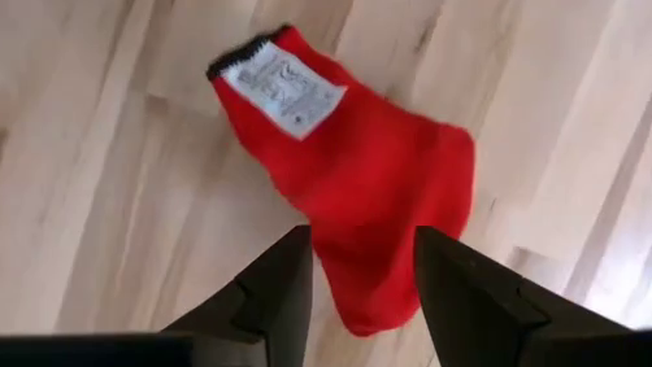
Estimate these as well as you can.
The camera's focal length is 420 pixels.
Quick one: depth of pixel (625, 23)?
It's about 22.6 cm away.
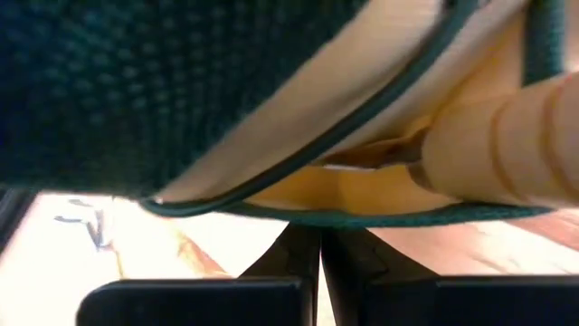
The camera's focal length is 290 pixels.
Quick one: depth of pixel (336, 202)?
It's about 7.6 cm away.
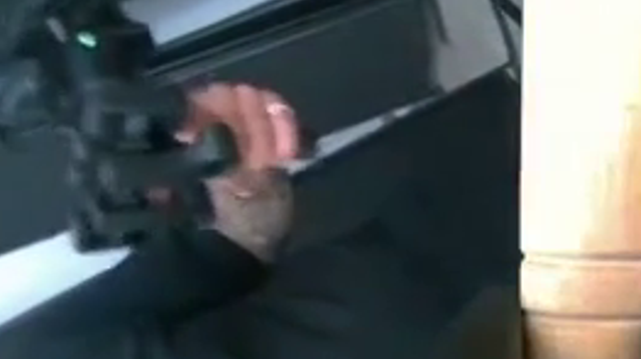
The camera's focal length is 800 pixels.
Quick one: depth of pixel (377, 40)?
It's about 295.7 cm away.
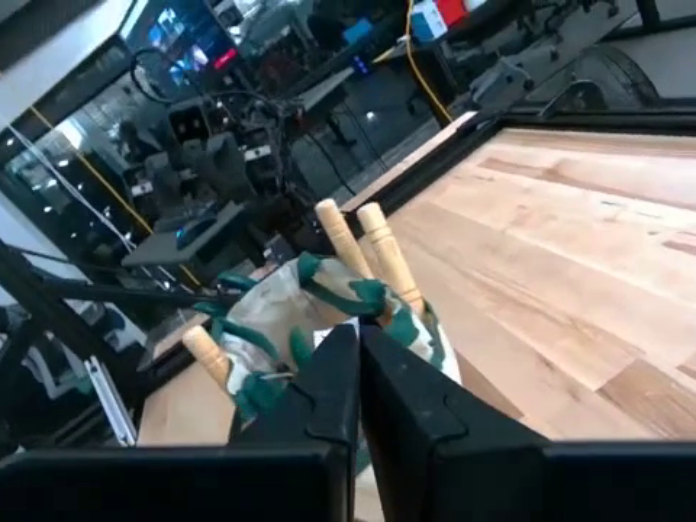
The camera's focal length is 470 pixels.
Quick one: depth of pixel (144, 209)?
It's about 54.4 cm away.
